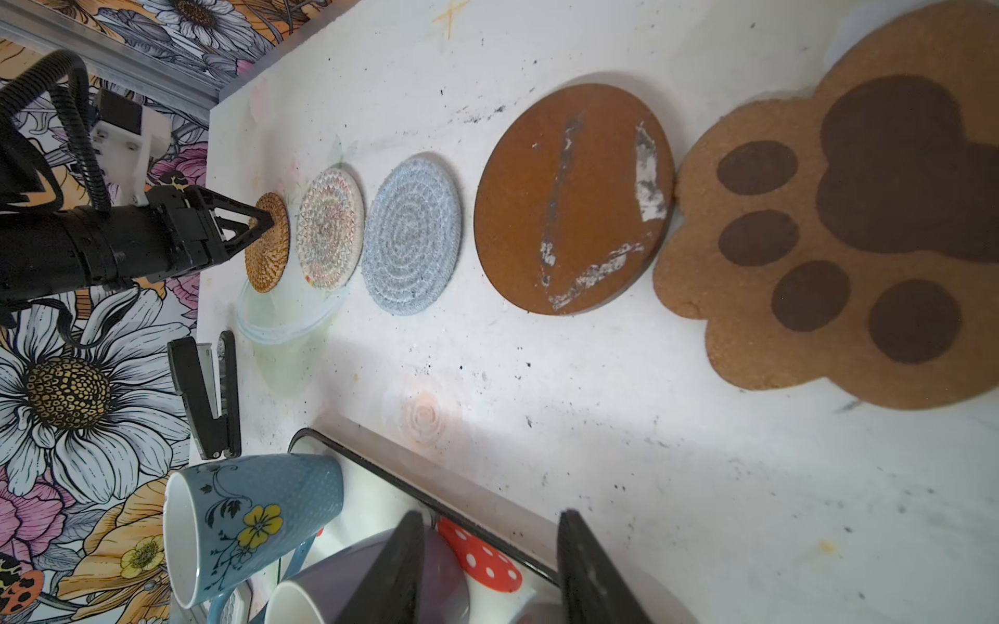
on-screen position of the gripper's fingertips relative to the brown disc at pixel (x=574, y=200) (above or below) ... below
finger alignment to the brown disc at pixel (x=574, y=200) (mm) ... right by 45; up by 63
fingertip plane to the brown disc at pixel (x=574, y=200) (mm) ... 123
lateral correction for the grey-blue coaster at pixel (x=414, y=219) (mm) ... left by 52
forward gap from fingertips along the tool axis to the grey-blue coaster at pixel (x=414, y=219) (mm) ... 200
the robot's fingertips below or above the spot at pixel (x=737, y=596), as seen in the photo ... above
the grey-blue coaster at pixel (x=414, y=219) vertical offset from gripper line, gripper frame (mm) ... up by 40
